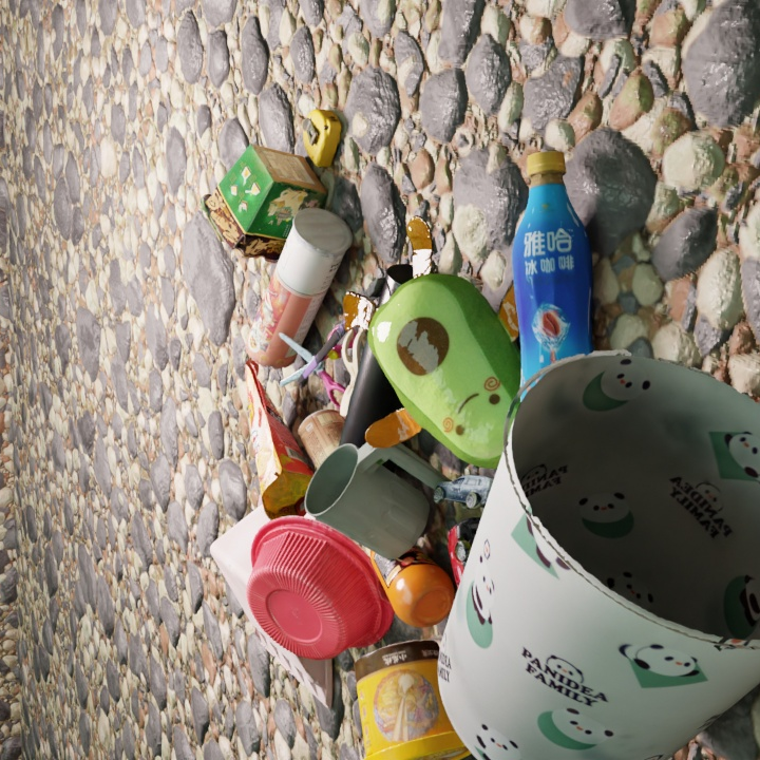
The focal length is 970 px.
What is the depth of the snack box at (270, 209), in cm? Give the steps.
Opposite edges: (304, 157), (227, 243)
Actual size parallel to the image plane ≈ 13.9 cm
Apparent size = √((304 − 227)² + (243 − 157)²) = 115 px
Depth = focal length × actual size / apparent size = 970 × 13.9 / 115 = 117.2 cm
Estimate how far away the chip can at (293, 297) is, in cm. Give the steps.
Opposite edges: (330, 211), (270, 366)
Actual size parallel to the image plane ≈ 20.0 cm
Apparent size = √((330 − 270)² + (366 − 211)²) = 166 px
Depth = focal length × actual size / apparent size = 970 × 20.0 / 166 = 116.9 cm
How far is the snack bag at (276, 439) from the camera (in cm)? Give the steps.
Opposite edges: (252, 360), (278, 518)
Actual size parallel to the image plane ≈ 19.7 cm
Apparent size = √((278 − 252)² + (518 − 360)²) = 160 px
Depth = focal length × actual size / apparent size = 970 × 19.7 / 160 = 119.4 cm
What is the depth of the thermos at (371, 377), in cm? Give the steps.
Opposite edges: (402, 263), (364, 443)
Actual size parallel to the image plane ≈ 19.0 cm
Apparent size = √((402 − 364)² + (443 − 263)²) = 184 px
Depth = focal length × actual size / apparent size = 970 × 19.0 / 184 = 100.2 cm
